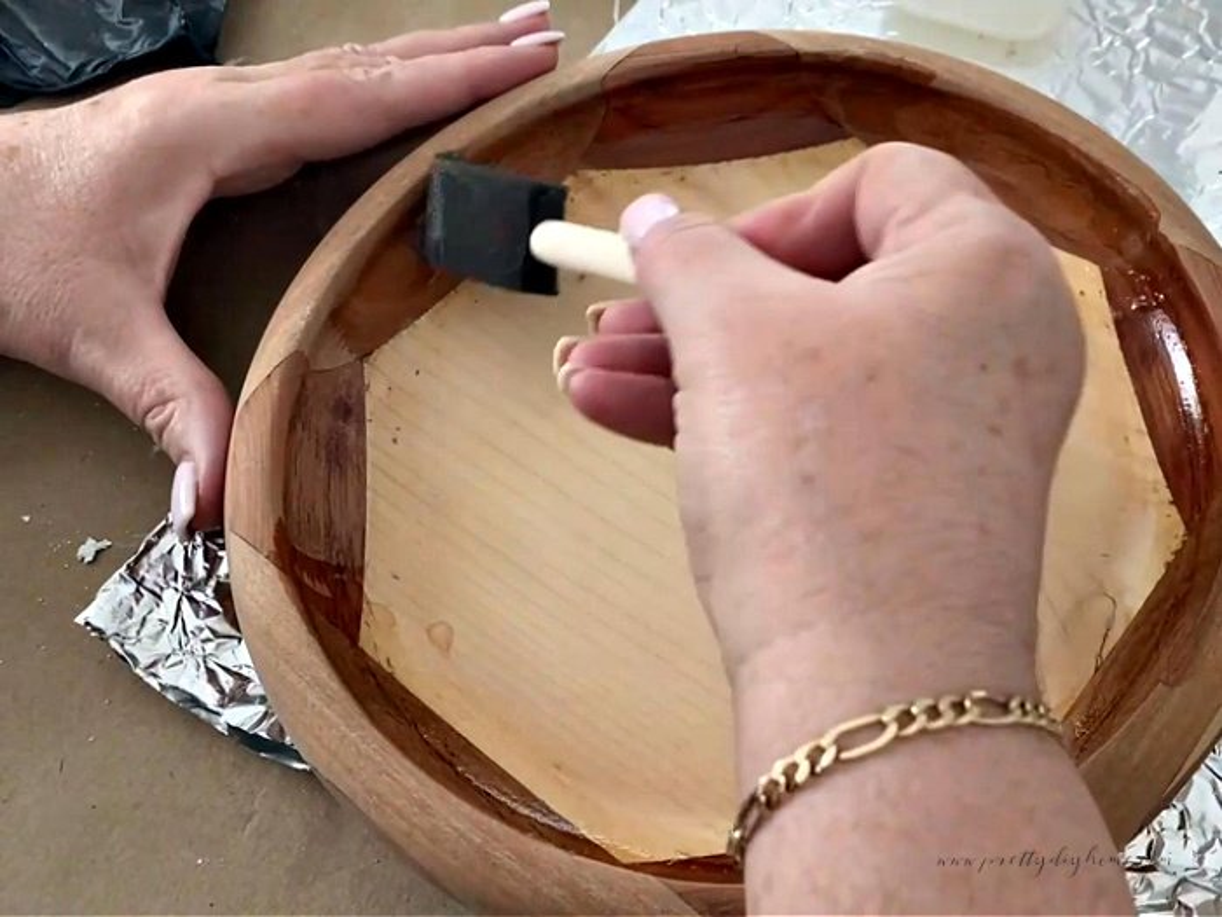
1. What is the real-world size of the gold chain bracelet at its longest, in cm?
6.3cm
2. Could you estimate how far the gold chain bracelet is from the camera, in cm?
36.8cm
